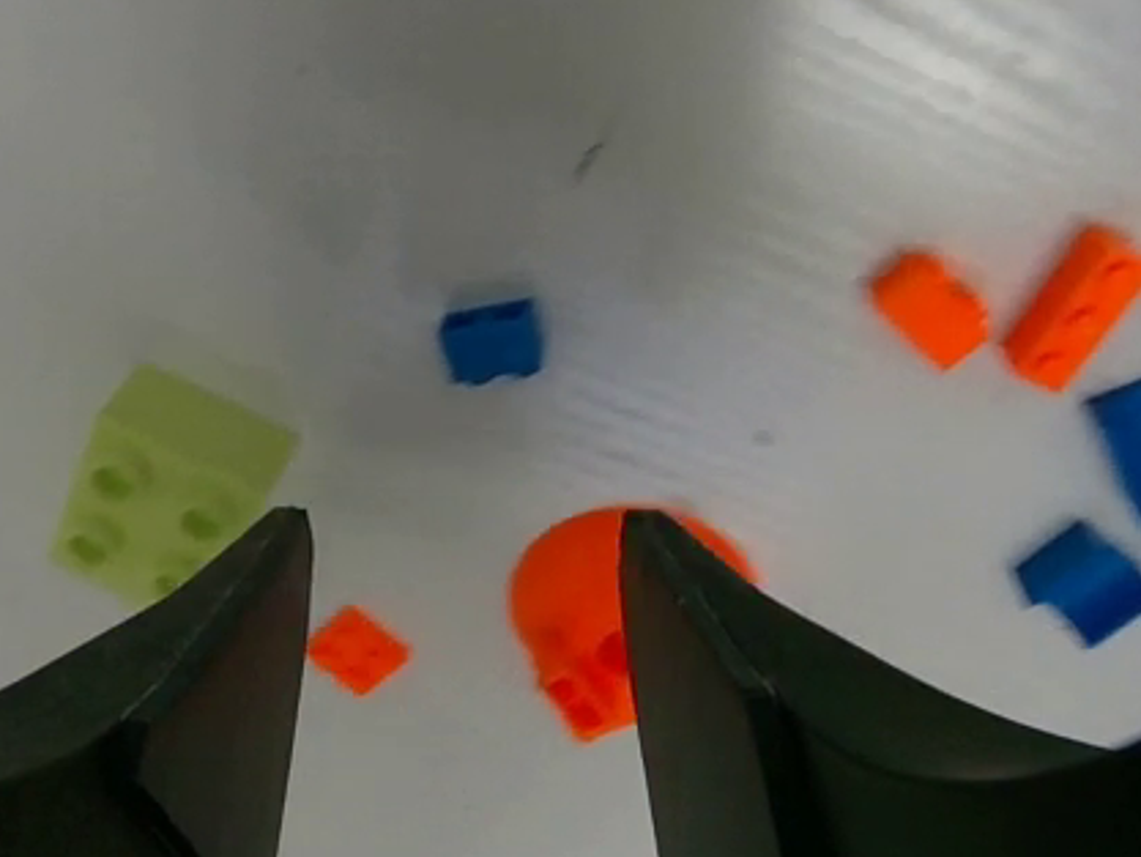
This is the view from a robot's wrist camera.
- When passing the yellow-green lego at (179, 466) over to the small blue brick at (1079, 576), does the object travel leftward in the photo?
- no
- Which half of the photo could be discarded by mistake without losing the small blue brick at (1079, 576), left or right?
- left
